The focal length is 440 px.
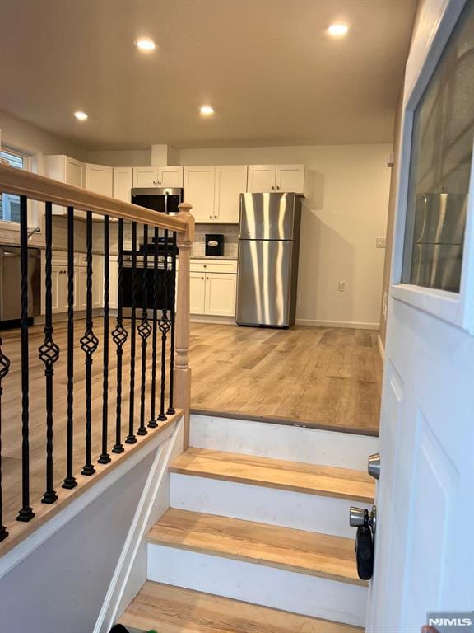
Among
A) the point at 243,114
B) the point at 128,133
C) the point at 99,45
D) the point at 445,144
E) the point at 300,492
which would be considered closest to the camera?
the point at 445,144

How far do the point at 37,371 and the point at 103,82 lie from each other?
2.61 meters

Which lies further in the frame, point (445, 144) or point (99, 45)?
point (99, 45)

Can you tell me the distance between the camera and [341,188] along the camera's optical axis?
551 centimetres

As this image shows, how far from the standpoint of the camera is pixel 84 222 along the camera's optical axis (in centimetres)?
613

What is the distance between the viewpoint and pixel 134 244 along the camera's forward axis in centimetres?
167

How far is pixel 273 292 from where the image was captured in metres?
5.21

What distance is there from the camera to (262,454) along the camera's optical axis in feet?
6.76

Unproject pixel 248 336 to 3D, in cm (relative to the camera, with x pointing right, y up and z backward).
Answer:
(12, -21, -466)

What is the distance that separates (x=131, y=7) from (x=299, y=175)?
2.96 m

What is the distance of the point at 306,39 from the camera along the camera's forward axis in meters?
3.01

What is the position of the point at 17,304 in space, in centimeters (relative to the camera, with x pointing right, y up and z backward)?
(-224, 12, -452)

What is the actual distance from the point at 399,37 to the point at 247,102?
161 cm

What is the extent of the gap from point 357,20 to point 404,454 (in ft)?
9.73

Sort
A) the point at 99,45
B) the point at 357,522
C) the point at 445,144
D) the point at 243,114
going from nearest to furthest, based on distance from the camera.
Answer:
the point at 445,144 < the point at 357,522 < the point at 99,45 < the point at 243,114

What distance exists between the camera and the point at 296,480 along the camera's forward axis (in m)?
1.83

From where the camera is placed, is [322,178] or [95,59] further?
[322,178]

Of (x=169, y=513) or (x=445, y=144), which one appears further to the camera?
(x=169, y=513)

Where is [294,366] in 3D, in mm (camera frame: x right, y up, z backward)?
(421, -366, -3256)

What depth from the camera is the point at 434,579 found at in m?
0.44

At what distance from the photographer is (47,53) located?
3357 millimetres

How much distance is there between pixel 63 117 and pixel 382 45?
347cm

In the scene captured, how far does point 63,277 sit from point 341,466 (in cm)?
434
